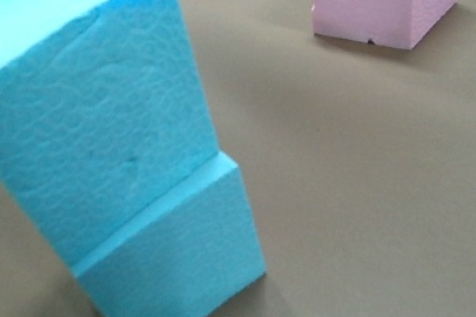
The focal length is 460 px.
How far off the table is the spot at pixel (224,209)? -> 46 mm
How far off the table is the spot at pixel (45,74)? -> 116 mm
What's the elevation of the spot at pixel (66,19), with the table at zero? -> 123 mm
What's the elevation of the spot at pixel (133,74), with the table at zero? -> 104 mm
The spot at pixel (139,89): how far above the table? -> 100 mm
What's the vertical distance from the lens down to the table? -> 161 mm
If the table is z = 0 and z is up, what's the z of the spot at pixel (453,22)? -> 0 mm
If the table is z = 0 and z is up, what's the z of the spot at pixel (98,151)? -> 90 mm
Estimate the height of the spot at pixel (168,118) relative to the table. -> 87 mm
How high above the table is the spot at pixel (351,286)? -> 0 mm
